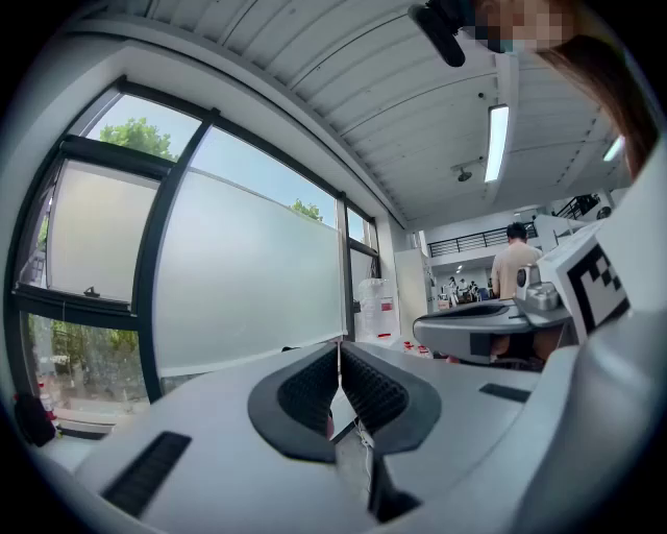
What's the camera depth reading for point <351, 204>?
Its depth is about 2.29 m.
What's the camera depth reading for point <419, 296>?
Its depth is about 2.08 m.
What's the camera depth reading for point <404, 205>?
Its depth is about 2.86 m.
